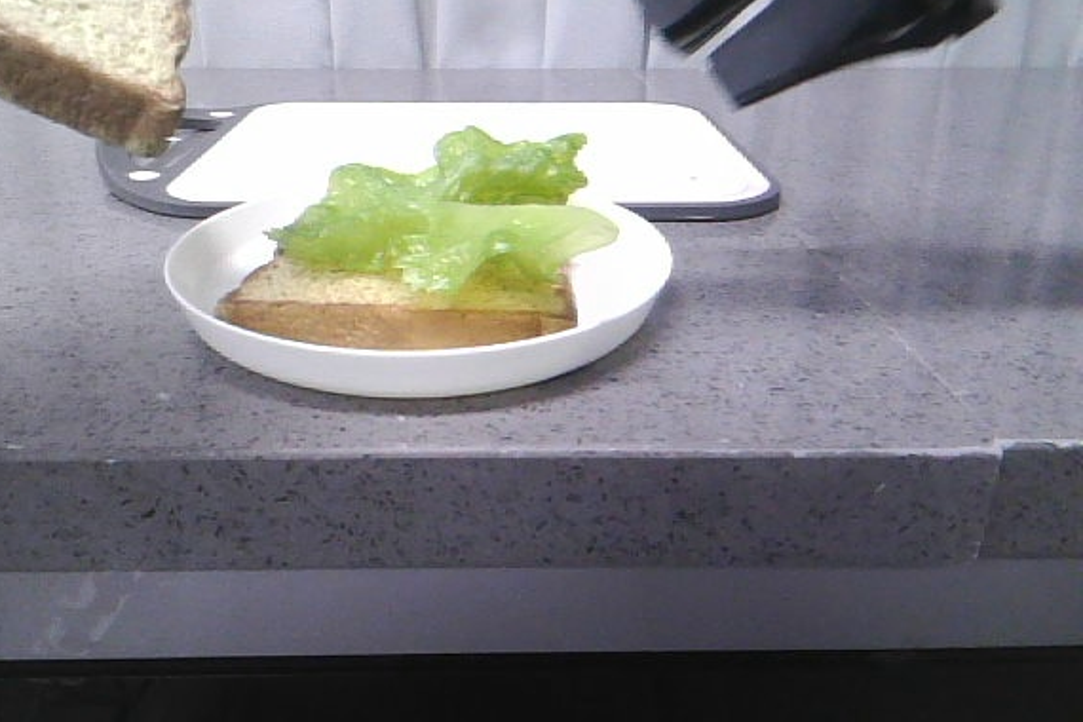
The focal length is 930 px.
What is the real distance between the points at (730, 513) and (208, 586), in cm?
16.4
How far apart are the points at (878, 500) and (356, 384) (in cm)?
15.3
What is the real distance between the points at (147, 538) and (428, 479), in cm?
8.3
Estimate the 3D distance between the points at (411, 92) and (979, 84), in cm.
51.7
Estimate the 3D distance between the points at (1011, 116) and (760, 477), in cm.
80.3
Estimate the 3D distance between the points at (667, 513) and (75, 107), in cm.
18.5
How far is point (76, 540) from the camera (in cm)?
26.8
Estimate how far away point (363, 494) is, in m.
0.263
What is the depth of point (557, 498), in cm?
26.4
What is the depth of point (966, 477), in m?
0.262
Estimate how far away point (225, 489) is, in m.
0.262
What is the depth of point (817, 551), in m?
0.272
